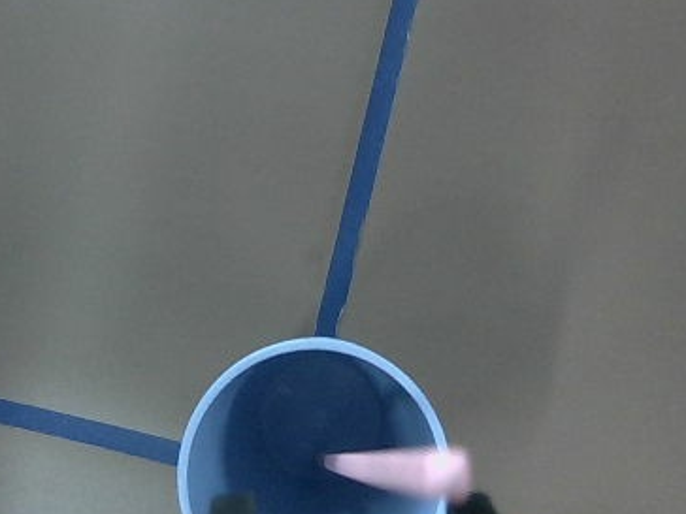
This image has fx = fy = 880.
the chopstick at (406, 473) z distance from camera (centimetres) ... 29.9
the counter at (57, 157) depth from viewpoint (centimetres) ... 35.9
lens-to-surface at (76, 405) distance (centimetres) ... 35.7
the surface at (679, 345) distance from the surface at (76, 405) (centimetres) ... 24.3
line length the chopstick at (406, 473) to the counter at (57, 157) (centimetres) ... 19.0
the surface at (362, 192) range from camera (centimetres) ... 35.7
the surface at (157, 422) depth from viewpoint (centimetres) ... 35.6
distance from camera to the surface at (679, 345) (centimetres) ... 35.4
